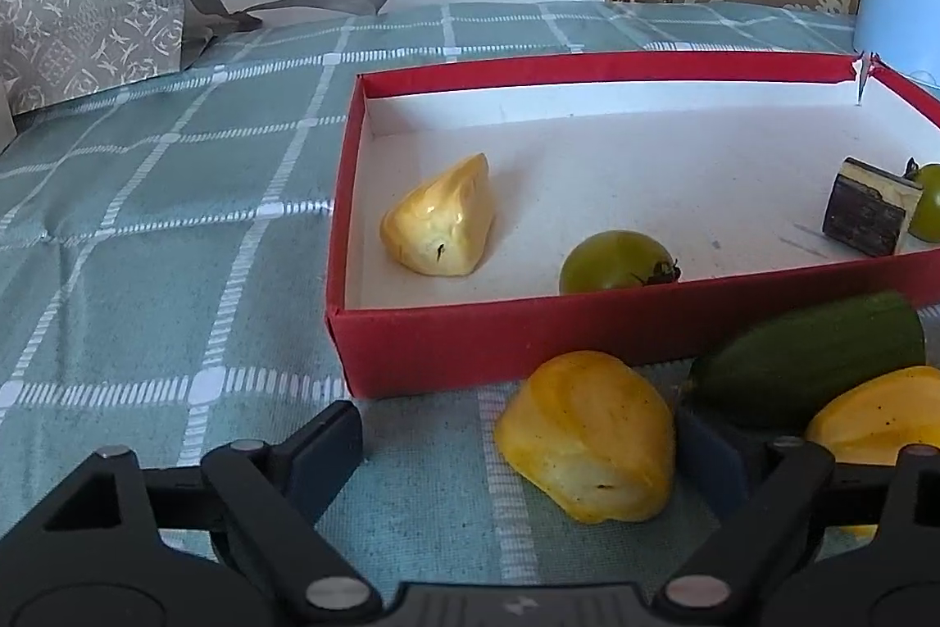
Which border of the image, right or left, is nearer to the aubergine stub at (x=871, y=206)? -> right
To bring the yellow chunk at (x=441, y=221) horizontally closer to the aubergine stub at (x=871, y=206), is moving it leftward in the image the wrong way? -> yes
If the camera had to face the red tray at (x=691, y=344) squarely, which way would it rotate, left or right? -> right
